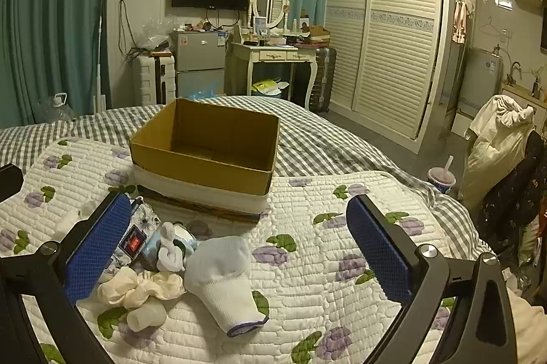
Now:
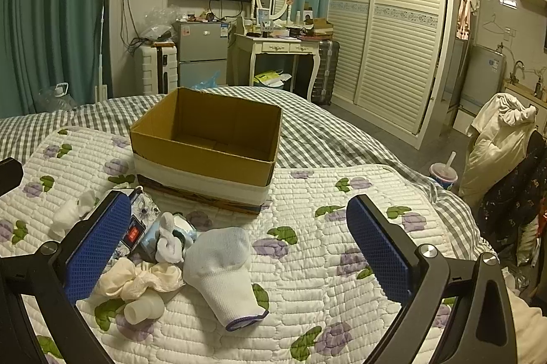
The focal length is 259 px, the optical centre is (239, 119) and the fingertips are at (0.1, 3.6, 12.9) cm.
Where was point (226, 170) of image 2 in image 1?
[225, 180]
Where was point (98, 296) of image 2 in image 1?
[101, 305]
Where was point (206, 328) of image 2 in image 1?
[208, 335]
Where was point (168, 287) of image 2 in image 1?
[170, 295]
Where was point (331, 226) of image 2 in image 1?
[330, 233]
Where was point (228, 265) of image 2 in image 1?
[228, 273]
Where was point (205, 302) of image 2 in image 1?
[206, 309]
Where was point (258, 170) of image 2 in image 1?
[257, 179]
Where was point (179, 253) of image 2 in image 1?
[179, 262]
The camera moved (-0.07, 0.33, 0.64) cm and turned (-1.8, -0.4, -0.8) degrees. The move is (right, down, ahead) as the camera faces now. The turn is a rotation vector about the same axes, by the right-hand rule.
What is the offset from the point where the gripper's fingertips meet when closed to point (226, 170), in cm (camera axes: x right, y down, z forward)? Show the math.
In image 1: (225, 180)
Lens distortion: small
With the camera's turn undone = (225, 180) rotated by (1.8, 0.4, 0.8) degrees = (226, 171)
Disparity in y = 171 - 170 = 1 px, too small to triangulate
Estimated depth ≈ 35.3 cm
Right of the camera ≈ -1.8 cm
Down from the camera ≈ 7.1 cm
From the fingertips = (right, down, depth) - fingertips = (-1.8, 7.1, 35.3) - (0.1, 3.6, 12.9) = (-1.9, 3.5, 22.4) cm
Between the fingers? no
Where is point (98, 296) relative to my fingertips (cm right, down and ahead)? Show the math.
In image 1: (101, 305)
Lens distortion: too large to triangulate
Estimated depth ≈ 21.3 cm
Right of the camera ≈ -16.4 cm
Down from the camera ≈ 20.6 cm
From the fingertips = (right, down, depth) - fingertips = (-16.4, 20.6, 21.3) - (0.1, 3.6, 12.9) = (-16.5, 17.0, 8.4) cm
Between the fingers? no
